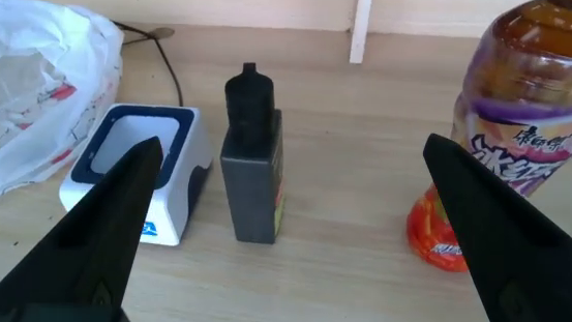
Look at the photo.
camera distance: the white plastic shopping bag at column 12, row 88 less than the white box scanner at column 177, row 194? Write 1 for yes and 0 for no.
0
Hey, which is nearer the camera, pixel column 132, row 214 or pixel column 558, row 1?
Pixel column 132, row 214.
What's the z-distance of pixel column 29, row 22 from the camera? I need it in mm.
Approximately 464 millimeters.
